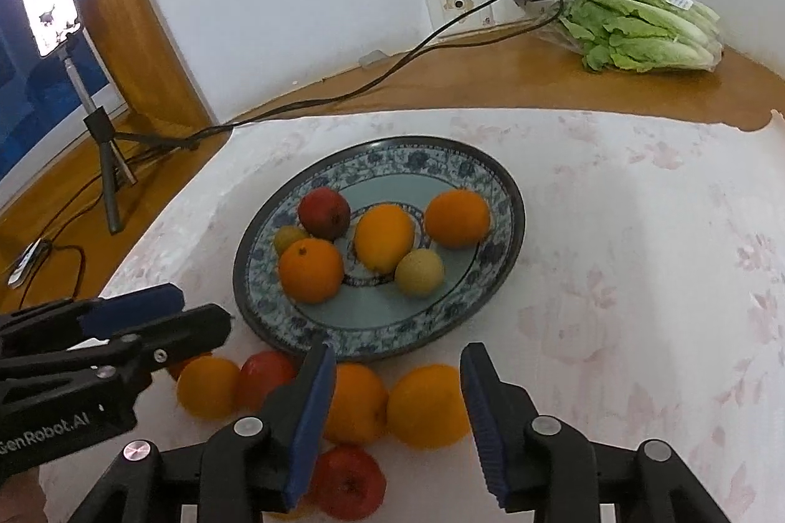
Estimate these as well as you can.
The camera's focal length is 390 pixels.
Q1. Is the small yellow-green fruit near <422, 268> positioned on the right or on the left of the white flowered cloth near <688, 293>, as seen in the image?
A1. left

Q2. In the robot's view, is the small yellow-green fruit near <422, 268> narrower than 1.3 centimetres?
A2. No

